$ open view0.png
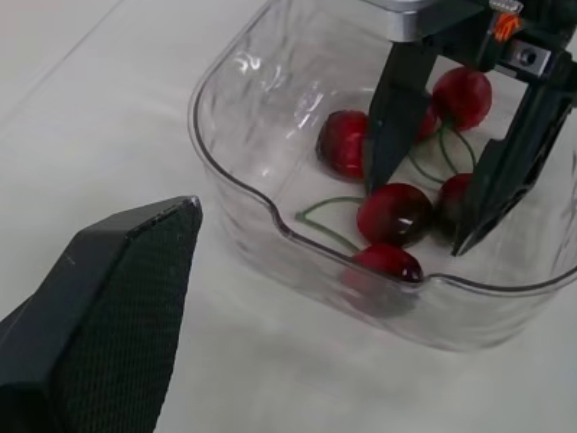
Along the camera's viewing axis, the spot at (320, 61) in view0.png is 292 millimeters out.
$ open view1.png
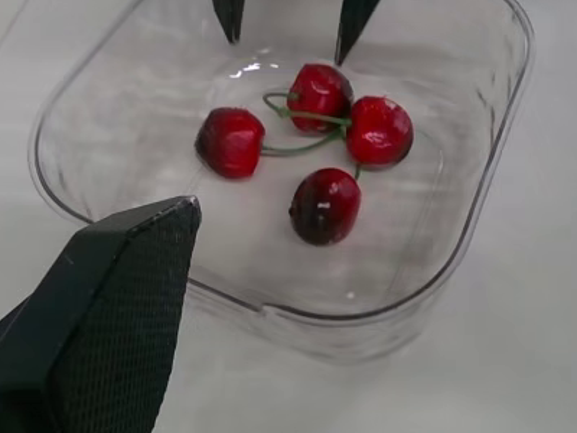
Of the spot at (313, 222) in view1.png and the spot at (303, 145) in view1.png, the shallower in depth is the spot at (313, 222) in view1.png.
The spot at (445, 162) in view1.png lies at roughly 258 millimeters from the camera.
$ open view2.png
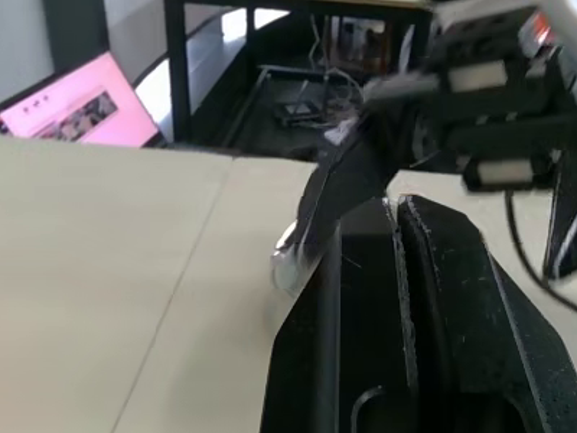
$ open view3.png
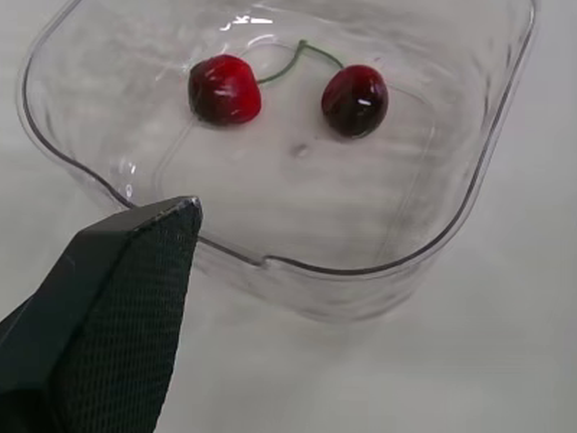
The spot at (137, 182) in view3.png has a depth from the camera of 245 millimeters.
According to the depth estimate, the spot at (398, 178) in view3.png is 245 millimeters from the camera.
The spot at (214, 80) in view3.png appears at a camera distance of 240 millimeters.
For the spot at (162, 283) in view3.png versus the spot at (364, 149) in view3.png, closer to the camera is the spot at (162, 283) in view3.png.
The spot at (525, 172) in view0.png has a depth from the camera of 194 millimeters.
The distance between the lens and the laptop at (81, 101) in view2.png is 982 millimeters.
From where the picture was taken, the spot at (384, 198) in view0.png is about 236 millimeters away.
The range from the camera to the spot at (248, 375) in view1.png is 222 millimeters.
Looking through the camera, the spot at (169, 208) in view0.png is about 89 millimeters away.
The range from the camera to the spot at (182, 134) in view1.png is 273 millimeters.
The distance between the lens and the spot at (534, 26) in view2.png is 179 millimeters.
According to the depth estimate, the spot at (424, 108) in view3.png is 260 millimeters from the camera.
